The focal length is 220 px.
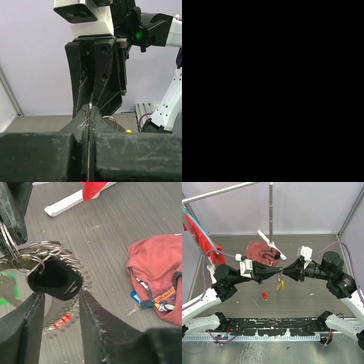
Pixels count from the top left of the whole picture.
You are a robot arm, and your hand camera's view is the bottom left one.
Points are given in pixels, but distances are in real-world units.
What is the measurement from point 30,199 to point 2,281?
2.147 feet

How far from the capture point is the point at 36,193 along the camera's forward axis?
0.73m

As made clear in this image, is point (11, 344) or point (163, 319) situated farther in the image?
point (163, 319)

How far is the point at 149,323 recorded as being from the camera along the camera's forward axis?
53.9 centimetres

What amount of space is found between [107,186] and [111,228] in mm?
192

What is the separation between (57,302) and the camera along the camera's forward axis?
0.16m

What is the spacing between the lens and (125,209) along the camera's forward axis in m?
0.73

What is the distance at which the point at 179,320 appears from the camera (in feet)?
1.73

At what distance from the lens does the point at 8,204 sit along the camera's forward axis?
4.00 inches

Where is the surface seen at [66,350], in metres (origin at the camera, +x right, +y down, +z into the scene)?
(-0.053, 0.168, 0.483)

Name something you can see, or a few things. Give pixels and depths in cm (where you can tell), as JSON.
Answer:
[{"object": "keyring", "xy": [76, 278]}, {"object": "green-headed key", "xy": [11, 281], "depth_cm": 12.6}, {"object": "blue-headed key", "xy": [135, 296], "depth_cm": 56.3}]

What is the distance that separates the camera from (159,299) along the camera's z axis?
0.54m

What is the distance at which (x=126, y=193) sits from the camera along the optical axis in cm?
76.9

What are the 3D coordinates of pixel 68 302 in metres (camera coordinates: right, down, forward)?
(-0.016, 0.021, 0.158)

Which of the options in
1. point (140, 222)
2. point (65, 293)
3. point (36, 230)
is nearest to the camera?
point (65, 293)

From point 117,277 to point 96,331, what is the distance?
51.6 centimetres

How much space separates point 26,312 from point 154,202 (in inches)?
29.49

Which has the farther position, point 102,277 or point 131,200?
point 131,200
